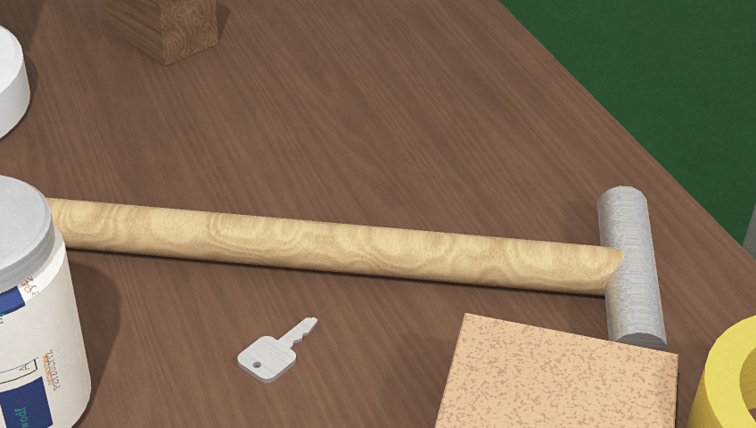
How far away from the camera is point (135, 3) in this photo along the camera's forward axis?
716 millimetres

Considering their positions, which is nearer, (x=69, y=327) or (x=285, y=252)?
(x=69, y=327)

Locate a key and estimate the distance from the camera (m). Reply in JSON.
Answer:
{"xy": [274, 353], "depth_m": 0.531}

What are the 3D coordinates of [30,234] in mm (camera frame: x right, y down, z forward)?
(-134, 8, 432)

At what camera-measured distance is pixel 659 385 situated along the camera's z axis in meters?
0.487

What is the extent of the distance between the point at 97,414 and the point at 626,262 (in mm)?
262

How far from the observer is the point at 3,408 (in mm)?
457

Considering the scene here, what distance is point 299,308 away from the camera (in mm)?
559

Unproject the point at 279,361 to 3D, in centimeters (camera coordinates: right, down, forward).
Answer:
(-4.6, 6.9, 52.7)

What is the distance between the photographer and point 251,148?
660 mm

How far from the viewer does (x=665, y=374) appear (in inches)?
19.39

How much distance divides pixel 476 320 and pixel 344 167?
0.168 m

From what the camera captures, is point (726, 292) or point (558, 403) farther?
point (726, 292)

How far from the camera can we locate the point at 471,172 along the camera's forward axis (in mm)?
650

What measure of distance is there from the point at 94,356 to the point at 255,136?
19.0 cm

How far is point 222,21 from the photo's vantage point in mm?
772

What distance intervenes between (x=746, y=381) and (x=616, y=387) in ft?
0.203

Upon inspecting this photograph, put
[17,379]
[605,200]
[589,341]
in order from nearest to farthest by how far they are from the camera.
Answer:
1. [17,379]
2. [589,341]
3. [605,200]
